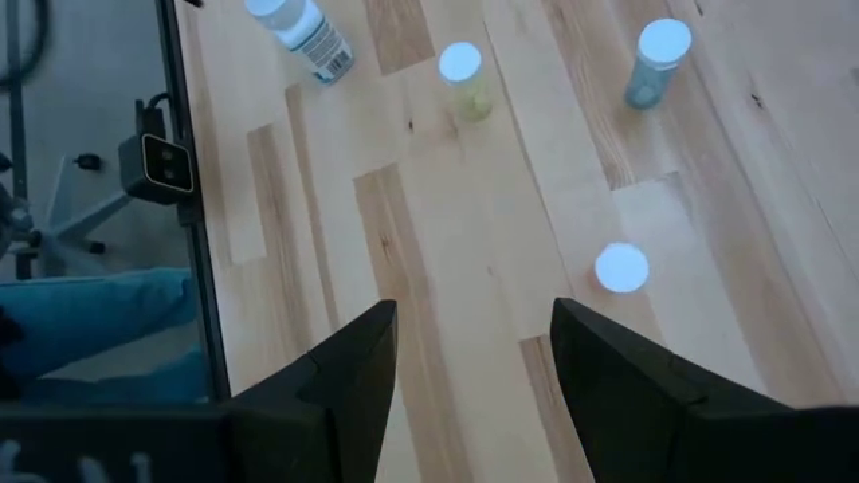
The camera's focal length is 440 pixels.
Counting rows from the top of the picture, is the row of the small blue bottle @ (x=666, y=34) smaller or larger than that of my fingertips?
smaller
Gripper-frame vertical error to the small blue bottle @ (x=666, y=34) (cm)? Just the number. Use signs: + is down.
-8.1
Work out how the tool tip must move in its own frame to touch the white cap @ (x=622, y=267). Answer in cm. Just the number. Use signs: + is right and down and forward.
(8.7, 3.6, 11.4)
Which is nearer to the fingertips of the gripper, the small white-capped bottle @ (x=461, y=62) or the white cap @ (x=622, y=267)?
white cap
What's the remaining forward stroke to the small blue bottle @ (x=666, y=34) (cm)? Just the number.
17.0
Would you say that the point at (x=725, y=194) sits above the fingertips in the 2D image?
yes
